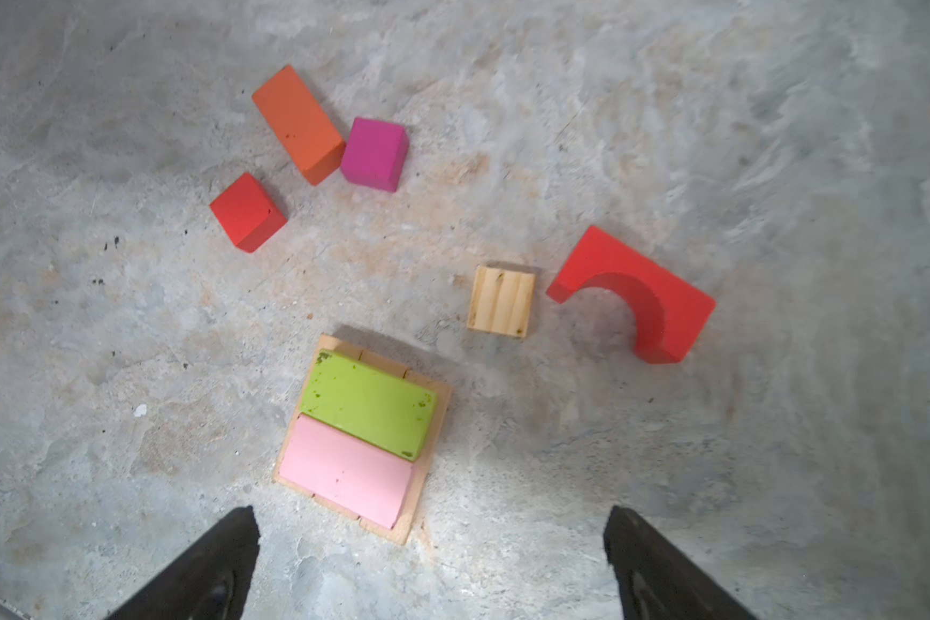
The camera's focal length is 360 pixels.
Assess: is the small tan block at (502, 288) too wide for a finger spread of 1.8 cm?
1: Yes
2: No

1

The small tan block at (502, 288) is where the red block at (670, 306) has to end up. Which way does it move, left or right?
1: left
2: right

1

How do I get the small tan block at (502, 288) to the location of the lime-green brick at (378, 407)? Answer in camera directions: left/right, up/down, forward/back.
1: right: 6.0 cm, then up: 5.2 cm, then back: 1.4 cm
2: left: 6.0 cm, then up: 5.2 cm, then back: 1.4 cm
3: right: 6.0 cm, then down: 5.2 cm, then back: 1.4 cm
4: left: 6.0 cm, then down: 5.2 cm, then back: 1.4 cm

4

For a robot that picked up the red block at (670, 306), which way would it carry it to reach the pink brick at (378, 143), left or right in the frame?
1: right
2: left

2

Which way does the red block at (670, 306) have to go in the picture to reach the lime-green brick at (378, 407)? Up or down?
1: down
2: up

1

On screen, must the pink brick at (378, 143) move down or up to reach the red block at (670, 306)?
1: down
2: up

1

